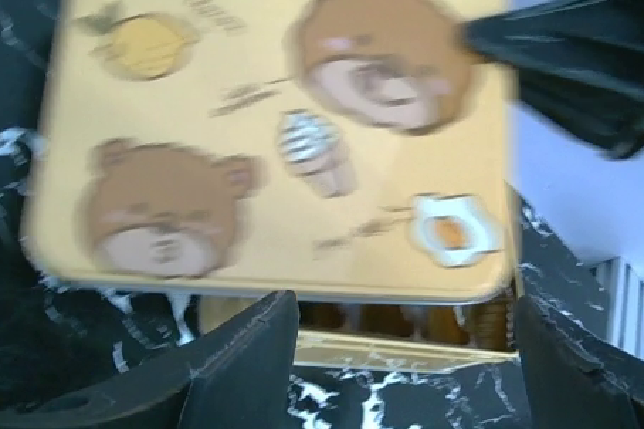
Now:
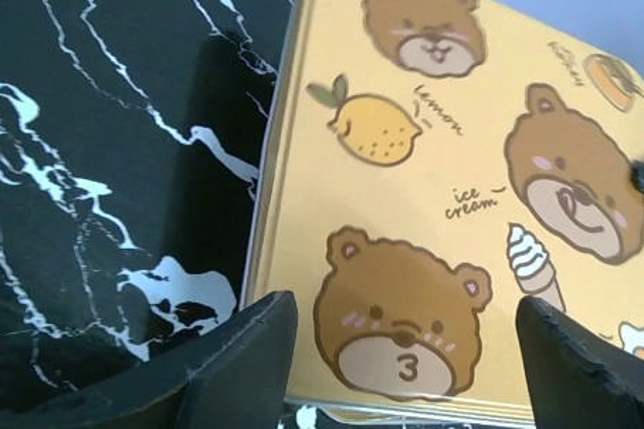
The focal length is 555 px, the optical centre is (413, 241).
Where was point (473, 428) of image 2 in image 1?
[418, 374]
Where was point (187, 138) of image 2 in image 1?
hidden
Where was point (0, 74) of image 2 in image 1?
[16, 125]
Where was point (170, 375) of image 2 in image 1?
on the gripper
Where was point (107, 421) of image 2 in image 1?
on the gripper
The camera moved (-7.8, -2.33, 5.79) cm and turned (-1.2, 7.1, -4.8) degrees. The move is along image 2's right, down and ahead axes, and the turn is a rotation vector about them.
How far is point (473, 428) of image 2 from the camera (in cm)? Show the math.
In image 1: (418, 374)
Lens distortion: small
Without the rotation = (418, 374) rotated by (1.2, -7.1, 4.8) degrees = (338, 360)
Parallax in x = 338 - 473 = -135 px
Pixels from centre = 338 - 413 = -75 px
Depth = (focal length * move right - pixels from centre * move ahead) / parallax = (555 * (-7.8) - (-75) * 5.79) / (-135) = (-4329 - (-434.25)) / (-135) = -3894.75 / (-135) = 28.9 cm
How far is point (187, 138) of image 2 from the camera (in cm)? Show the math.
In image 1: hidden, so can't triangulate
Estimated depth: about 19.6 cm
